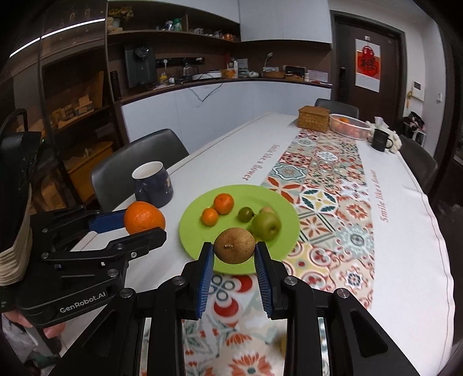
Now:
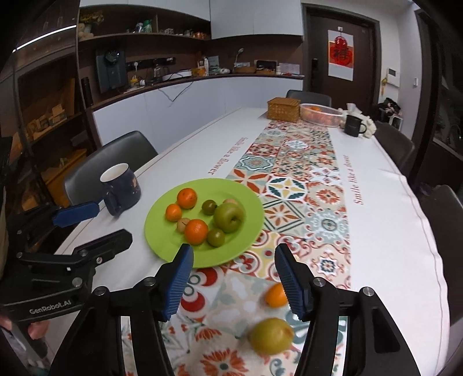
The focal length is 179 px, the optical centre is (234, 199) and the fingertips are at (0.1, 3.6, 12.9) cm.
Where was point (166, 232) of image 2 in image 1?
[202, 236]
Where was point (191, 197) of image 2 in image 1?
[229, 203]
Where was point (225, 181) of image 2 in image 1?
[261, 189]
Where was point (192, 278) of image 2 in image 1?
[226, 284]
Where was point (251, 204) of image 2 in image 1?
[287, 215]
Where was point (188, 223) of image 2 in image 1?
[226, 230]
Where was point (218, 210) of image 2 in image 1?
[257, 219]
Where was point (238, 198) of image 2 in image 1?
[274, 207]
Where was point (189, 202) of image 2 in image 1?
[226, 207]
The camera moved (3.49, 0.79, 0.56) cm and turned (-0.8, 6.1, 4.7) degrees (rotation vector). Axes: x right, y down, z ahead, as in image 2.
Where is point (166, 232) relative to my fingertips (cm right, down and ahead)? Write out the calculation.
Match in image 1: (202, 236)
Lens distortion: too large to triangulate
Estimated depth ≈ 29.7 cm
Right of the camera ≈ -11.9 cm
Down from the camera ≈ 6.0 cm
From the fingertips = (right, down, depth) - fingertips = (-11.9, 6.0, 29.7) - (0.1, 3.6, 12.9) = (-12.0, 2.4, 16.8) cm
Between the fingers? no
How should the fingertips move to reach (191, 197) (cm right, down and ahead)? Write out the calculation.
Match in image 1: (229, 203)
Lens distortion: small
Without the rotation = (229, 203) rotated by (0.8, -6.1, -4.7) degrees = (210, 202)
Disparity in x = 210 - 191 = 19 px
Pixels from centre = 210 - 234 = -24 px
Depth = (focal length × move right - pixels from centre × move ahead) / disparity = (179 × 3.49 - (-24) × 0.56) / 19 = (624.71 - (-13.44)) / 19 = 638.15 / 19 = 33.6 cm
Right of the camera = (x - centre x) × depth / focal length = (191 - 234) × 33.6 / 179 = -8.1 cm
Down from the camera = (y - centre y) × depth / focal length = (197 - 199) × 33.6 / 179 = -0.4 cm
From the fingertips = (right, down, depth) - fingertips = (-8.1, -0.4, 33.6) - (0.1, 3.6, 12.9) = (-8.2, -4.0, 20.7) cm
Between the fingers? no
